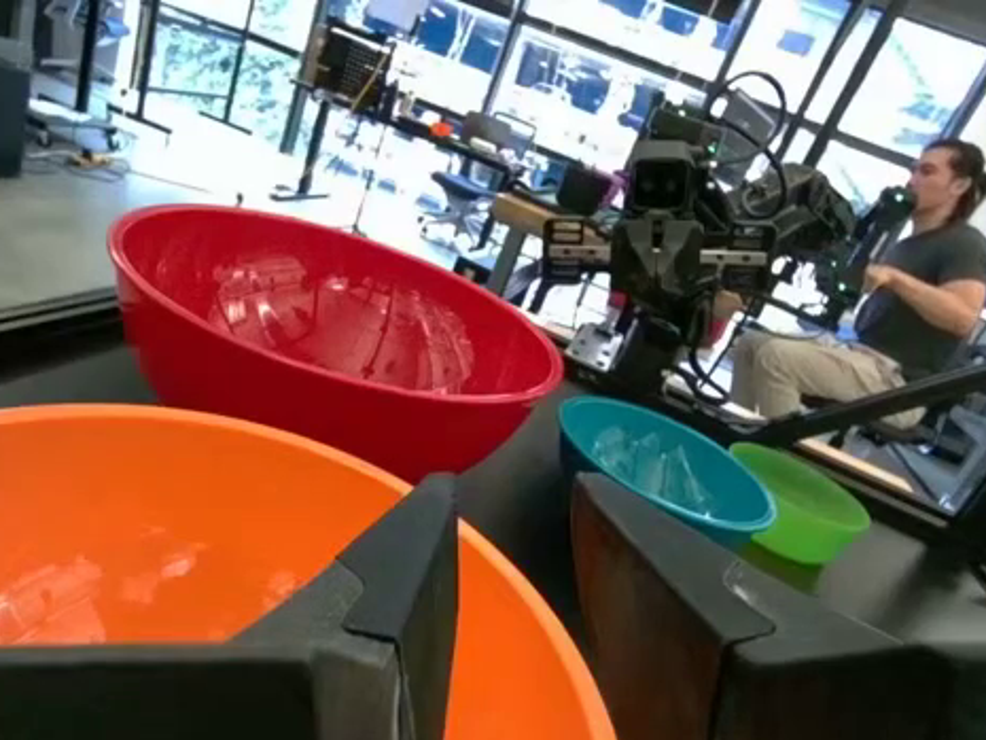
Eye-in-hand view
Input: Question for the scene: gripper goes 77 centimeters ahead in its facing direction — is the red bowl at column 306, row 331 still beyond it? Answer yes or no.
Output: no
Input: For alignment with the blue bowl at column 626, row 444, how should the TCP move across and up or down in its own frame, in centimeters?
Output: right 12.4 centimeters, down 16.6 centimeters
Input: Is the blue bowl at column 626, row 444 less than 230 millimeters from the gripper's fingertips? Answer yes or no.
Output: no
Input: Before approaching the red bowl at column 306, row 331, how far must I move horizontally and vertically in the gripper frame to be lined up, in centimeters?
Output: left 11.0 centimeters, down 6.8 centimeters
